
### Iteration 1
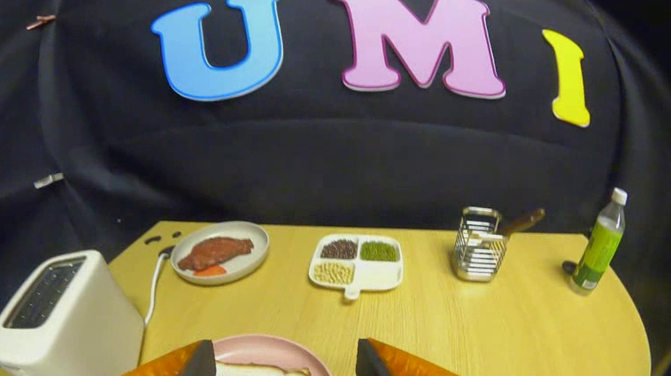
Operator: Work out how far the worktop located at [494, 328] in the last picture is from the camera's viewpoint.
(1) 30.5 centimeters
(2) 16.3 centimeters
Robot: (1) 30.5 centimeters
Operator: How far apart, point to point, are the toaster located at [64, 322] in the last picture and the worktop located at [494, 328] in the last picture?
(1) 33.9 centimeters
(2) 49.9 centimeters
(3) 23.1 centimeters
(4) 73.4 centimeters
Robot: (2) 49.9 centimeters

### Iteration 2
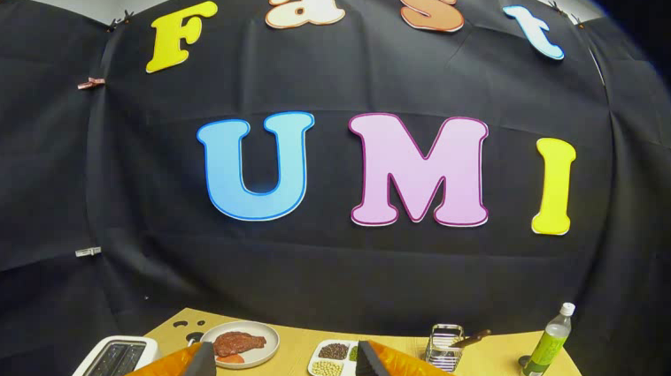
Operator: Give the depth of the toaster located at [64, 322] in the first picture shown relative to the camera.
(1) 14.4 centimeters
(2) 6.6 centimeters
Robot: (1) 14.4 centimeters
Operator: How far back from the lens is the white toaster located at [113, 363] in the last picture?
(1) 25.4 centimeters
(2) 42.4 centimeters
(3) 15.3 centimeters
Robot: (1) 25.4 centimeters
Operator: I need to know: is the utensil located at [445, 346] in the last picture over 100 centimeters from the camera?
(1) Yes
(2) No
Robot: (2) No
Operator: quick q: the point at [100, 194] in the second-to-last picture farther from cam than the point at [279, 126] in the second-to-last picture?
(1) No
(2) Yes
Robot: (2) Yes
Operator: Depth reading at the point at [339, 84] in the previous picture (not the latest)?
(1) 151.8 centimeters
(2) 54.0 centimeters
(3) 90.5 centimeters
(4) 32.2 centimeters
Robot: (2) 54.0 centimeters
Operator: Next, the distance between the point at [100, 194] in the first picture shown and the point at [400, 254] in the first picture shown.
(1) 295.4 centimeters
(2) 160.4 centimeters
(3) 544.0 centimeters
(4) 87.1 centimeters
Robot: (4) 87.1 centimeters
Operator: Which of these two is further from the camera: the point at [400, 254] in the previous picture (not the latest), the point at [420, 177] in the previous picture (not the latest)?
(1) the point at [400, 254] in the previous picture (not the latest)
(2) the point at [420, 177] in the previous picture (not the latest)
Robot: (2) the point at [420, 177] in the previous picture (not the latest)
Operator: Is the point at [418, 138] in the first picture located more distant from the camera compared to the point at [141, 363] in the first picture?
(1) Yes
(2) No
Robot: (1) Yes
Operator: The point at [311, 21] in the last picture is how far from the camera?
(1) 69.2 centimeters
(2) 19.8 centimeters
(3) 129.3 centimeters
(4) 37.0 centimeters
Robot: (1) 69.2 centimeters
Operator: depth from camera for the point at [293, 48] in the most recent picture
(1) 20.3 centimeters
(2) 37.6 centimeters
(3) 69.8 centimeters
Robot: (3) 69.8 centimeters
